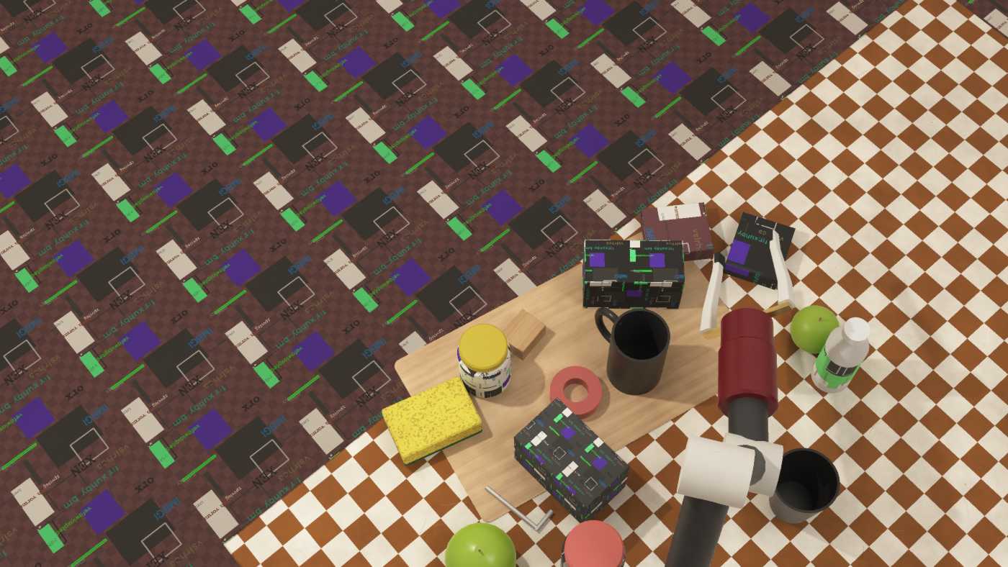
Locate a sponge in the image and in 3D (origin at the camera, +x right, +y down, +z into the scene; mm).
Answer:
(432,420), at (-87, 166, 1513)

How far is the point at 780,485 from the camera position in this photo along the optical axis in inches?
59.19

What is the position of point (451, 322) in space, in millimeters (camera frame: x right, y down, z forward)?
(-107, 80, 2561)

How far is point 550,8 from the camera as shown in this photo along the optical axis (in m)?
2.911

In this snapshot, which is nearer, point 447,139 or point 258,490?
point 258,490

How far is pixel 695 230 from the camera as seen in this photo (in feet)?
5.350

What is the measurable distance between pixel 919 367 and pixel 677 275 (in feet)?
1.085

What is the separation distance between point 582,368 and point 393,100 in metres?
1.395

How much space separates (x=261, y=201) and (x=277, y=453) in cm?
57.4

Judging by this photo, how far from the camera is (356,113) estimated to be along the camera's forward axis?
279.2 cm

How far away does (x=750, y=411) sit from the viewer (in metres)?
1.315

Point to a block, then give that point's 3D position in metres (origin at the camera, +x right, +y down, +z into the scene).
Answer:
(524, 334), at (0.026, 0.064, 1.570)

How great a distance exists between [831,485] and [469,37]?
171.1 centimetres

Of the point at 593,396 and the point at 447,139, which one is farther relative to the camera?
the point at 447,139

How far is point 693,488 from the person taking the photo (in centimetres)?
111.1

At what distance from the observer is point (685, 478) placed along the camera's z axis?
1108mm

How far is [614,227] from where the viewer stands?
2651 mm

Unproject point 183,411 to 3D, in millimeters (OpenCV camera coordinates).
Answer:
(-639, 255, 2487)
